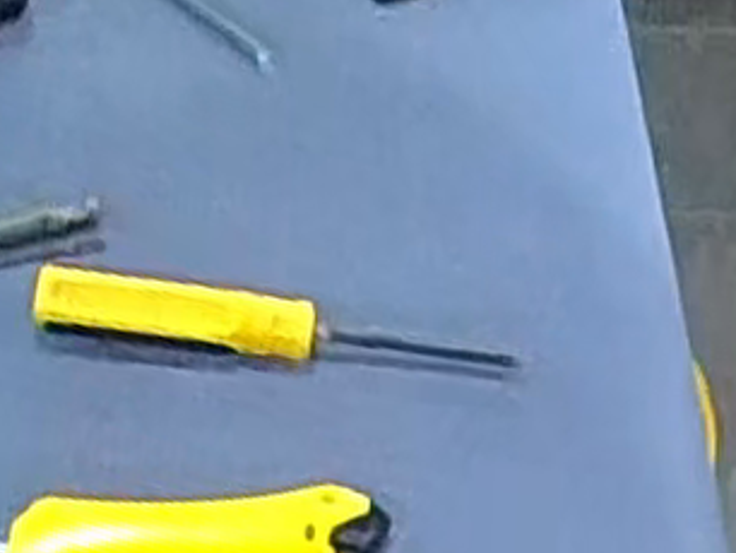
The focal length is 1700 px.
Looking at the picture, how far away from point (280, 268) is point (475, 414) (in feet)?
0.33

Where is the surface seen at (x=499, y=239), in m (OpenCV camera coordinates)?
(0.059, -0.017, 0.774)

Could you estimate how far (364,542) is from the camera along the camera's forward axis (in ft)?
2.09

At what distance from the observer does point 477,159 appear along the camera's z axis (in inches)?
31.61

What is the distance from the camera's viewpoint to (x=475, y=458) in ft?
2.27

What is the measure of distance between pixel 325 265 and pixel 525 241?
110 mm

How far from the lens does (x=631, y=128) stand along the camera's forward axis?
85.8 cm

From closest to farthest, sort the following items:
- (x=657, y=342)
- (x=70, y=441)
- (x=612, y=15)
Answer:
(x=70, y=441) → (x=657, y=342) → (x=612, y=15)

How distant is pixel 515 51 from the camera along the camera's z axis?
2.888 ft

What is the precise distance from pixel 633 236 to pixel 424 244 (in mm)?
116

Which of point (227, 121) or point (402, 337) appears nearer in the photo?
point (402, 337)

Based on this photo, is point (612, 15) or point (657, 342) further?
point (612, 15)

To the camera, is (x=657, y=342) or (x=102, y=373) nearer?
(x=102, y=373)

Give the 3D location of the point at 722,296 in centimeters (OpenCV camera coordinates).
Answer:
(37.1, 2.1, 180.7)

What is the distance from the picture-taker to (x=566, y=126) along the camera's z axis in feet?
2.79

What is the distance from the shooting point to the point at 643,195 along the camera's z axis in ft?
2.75

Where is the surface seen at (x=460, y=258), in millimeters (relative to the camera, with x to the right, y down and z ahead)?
(41, -8, 757)

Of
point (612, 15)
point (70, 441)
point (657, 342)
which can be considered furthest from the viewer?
point (612, 15)

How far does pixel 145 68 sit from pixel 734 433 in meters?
0.97

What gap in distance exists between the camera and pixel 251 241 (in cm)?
72.2

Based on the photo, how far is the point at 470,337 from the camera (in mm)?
728

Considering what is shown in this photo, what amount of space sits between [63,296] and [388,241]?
14.9 cm

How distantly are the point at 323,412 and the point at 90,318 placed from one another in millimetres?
101
